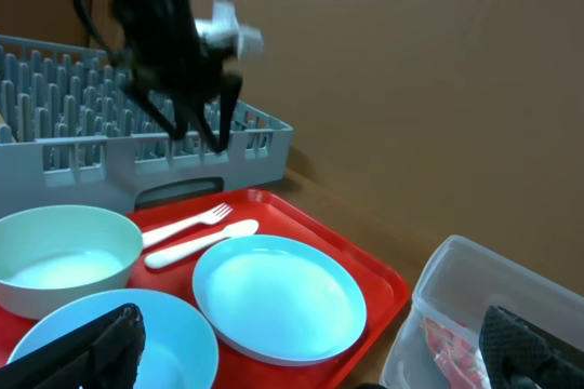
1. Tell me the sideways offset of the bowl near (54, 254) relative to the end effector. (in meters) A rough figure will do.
0.25 meters to the left
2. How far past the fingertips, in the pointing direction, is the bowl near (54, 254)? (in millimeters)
Approximately 204 millimeters
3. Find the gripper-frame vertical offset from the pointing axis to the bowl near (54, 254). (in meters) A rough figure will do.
0.12 meters down
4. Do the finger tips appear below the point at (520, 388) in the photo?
No
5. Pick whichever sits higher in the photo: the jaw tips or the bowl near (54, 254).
The bowl near (54, 254)
